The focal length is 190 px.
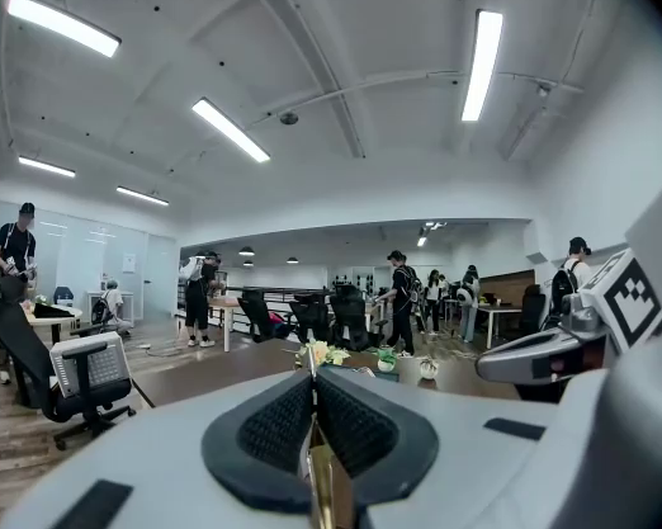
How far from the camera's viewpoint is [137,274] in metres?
3.439

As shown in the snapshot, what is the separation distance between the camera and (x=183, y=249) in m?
4.775

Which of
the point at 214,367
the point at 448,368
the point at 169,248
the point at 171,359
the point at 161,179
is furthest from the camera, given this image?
the point at 169,248

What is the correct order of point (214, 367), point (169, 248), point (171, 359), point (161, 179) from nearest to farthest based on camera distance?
point (214, 367), point (171, 359), point (161, 179), point (169, 248)

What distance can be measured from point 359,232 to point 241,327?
3828 millimetres

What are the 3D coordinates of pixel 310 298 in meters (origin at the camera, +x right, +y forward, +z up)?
(-0.232, 2.117, -0.387)

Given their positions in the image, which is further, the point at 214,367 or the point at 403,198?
the point at 403,198

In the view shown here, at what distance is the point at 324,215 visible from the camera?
328.1 centimetres

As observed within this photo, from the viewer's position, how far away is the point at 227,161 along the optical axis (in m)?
3.333

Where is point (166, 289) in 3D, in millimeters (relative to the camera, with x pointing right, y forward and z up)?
(-4593, 4235, -700)

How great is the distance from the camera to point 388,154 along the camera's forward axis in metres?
3.001

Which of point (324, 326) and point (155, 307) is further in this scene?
point (155, 307)

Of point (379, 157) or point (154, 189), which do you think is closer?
point (379, 157)

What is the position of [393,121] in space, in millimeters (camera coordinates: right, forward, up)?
(949, 2389, 2074)

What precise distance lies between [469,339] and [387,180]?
11.811 feet

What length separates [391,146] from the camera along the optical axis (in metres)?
2.941

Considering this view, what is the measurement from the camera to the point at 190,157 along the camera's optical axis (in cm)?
304.5

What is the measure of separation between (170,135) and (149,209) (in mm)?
2521

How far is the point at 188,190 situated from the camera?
423.4 centimetres

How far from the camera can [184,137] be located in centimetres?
249.6

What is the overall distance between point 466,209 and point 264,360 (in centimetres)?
314.5

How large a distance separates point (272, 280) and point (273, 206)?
252.6cm

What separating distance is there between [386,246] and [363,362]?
4411mm
